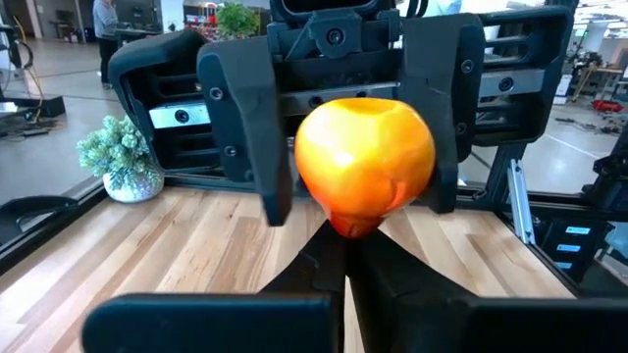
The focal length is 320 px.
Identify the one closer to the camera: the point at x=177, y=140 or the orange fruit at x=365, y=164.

orange fruit at x=365, y=164

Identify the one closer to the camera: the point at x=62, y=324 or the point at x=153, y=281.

point at x=62, y=324

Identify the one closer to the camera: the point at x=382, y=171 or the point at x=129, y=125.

point at x=382, y=171

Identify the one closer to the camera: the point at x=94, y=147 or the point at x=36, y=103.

point at x=94, y=147

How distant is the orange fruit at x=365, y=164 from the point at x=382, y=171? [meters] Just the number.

0.004

